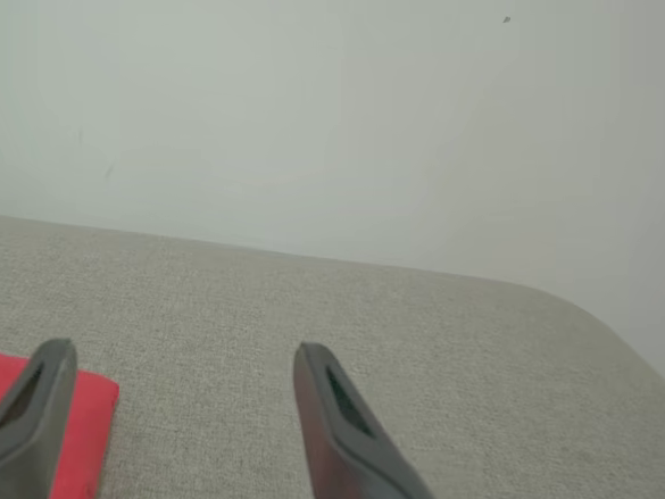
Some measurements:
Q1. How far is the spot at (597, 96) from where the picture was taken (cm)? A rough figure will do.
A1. Looks like 64 cm.

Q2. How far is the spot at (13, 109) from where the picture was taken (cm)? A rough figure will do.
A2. Its depth is about 56 cm.

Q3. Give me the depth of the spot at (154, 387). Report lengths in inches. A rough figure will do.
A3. About 10 in.

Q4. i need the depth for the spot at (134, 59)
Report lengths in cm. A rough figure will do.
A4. That's 56 cm.

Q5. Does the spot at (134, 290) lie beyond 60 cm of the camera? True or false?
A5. false

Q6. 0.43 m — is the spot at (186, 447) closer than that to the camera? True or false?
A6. true

